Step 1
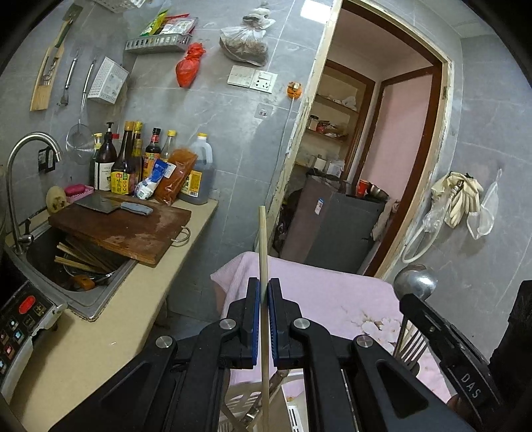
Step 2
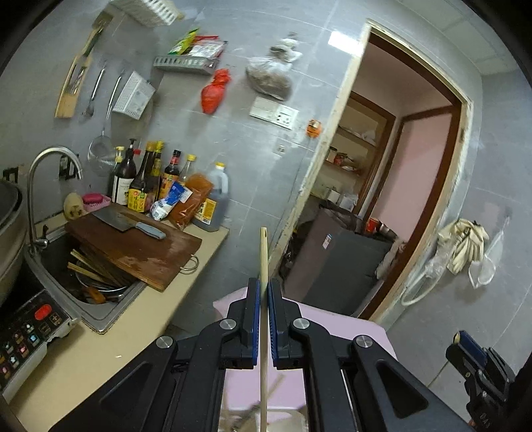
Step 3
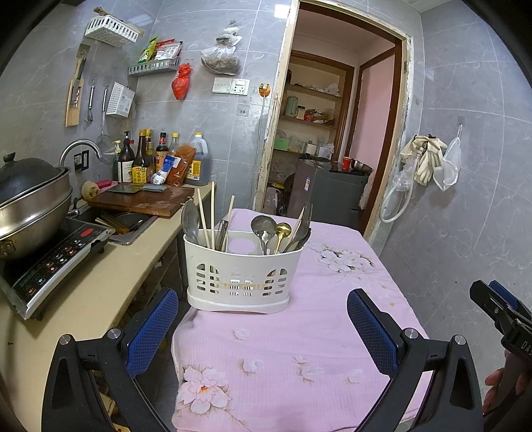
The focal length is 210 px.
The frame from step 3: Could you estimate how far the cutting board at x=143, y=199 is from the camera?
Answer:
619mm.
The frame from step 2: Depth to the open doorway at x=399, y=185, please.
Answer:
1430mm.
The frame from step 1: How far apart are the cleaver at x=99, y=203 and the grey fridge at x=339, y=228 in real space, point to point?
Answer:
1262mm.
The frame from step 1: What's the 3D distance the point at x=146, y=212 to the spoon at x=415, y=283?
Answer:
554mm.
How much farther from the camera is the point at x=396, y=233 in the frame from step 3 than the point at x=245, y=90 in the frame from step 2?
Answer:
380mm.
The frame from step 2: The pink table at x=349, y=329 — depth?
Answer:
511mm.
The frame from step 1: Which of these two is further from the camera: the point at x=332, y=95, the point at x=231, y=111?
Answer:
The point at x=332, y=95.
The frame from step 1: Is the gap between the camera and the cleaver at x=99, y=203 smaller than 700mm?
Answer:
Yes.
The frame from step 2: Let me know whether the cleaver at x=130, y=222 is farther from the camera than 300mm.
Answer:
Yes.
